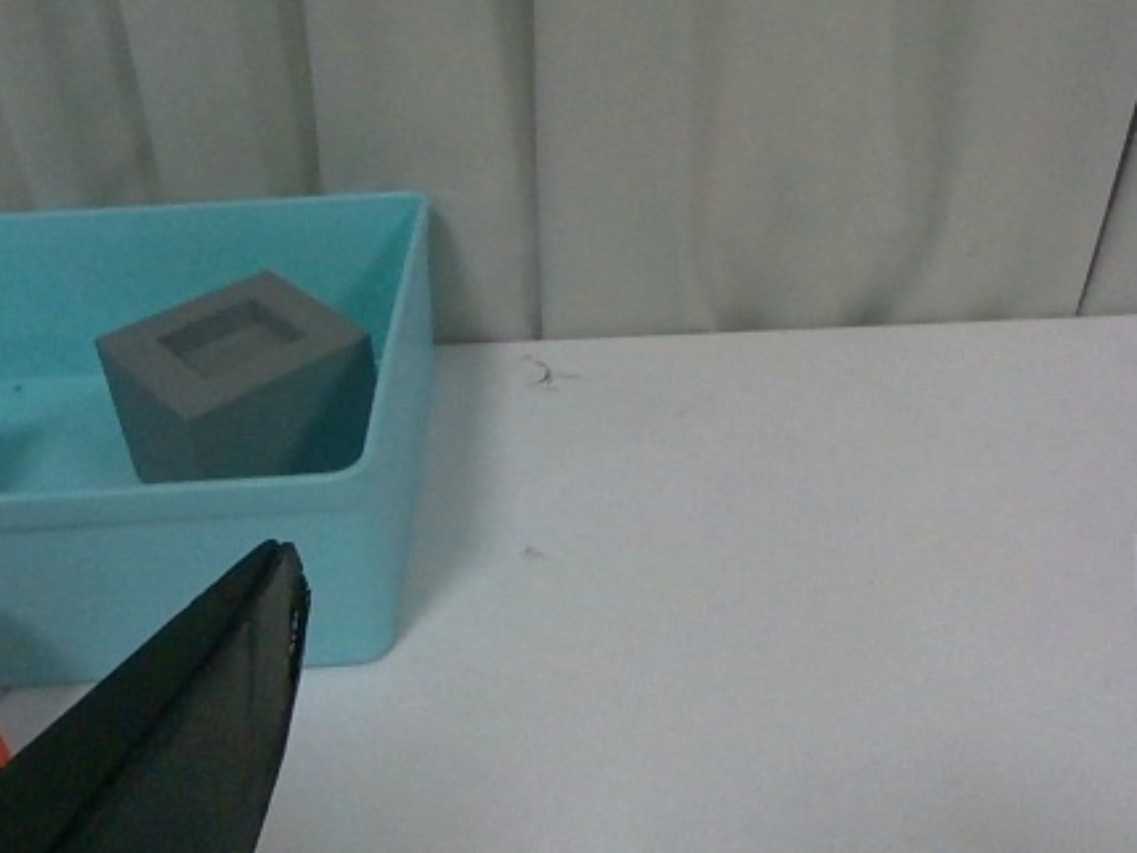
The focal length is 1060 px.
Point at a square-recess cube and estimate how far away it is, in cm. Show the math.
Position in the image: (245, 381)
Edge pixels: (124, 427), (369, 348)
Span in pixels = √((369 − 124)² + (427 − 348)²) = 257 px
Physical span ≈ 11.8 cm
Distance from the camera = focal length × physical span / span in pixels = 1060 × 11.8 / 257 = 48.7 cm
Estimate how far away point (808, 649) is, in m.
0.424
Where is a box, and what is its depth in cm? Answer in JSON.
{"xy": [46, 439], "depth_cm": 54.8}
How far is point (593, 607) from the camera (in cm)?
44.7
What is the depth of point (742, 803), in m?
0.367
